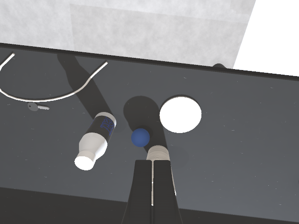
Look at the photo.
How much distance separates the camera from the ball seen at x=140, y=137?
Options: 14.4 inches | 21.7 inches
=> 14.4 inches
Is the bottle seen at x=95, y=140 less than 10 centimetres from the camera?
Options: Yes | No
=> No
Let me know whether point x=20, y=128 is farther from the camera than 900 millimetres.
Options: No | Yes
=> No
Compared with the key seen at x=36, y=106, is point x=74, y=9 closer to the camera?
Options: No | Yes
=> No
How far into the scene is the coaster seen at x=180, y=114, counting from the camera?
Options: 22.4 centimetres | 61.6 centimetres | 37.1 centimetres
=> 37.1 centimetres
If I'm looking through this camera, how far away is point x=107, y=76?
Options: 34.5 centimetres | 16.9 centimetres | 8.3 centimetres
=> 34.5 centimetres
